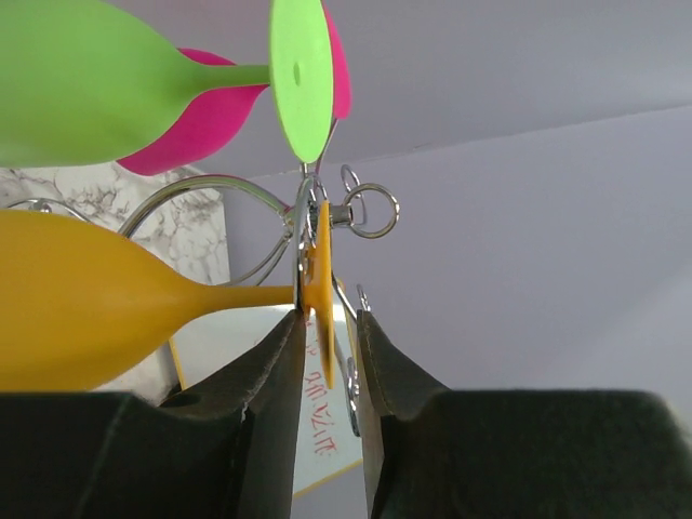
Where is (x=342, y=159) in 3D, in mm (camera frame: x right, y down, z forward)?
(-15, -209, 841)

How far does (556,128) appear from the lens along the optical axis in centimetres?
79.3

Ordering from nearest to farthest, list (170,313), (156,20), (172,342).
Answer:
1. (170,313)
2. (156,20)
3. (172,342)

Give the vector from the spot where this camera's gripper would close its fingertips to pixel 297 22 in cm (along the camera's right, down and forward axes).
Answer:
(-1.4, -11.5, 1.8)

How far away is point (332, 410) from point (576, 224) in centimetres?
55.8

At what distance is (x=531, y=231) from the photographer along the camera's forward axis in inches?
31.24

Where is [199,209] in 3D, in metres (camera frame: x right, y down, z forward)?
(-0.272, -0.101, 0.766)

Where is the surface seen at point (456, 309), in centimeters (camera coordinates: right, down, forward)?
(20.5, 8.6, 81.1)

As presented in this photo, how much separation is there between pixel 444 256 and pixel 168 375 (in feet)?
1.720

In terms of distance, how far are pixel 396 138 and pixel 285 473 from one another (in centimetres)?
72.1

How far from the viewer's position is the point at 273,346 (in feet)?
0.347

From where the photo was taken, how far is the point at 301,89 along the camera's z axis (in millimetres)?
171

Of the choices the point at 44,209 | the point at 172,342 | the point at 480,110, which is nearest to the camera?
the point at 44,209

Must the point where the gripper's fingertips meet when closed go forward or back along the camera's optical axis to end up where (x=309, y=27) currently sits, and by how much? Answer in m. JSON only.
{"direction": "forward", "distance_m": 0.032}

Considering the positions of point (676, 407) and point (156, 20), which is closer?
point (156, 20)

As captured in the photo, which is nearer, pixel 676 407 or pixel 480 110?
pixel 480 110

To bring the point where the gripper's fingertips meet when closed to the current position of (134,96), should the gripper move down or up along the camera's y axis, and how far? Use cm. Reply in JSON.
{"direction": "up", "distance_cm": 8.9}

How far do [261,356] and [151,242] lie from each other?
1.919 feet

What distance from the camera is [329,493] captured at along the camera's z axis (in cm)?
83.3

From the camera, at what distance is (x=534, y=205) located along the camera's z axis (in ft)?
2.607

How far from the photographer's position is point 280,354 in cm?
10.0

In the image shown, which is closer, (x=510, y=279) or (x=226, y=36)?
(x=226, y=36)

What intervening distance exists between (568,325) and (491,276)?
163 millimetres

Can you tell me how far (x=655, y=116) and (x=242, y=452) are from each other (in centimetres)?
95.6

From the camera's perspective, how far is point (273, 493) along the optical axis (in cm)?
8.6

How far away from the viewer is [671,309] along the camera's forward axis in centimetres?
74.5

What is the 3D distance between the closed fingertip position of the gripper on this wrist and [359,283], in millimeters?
695
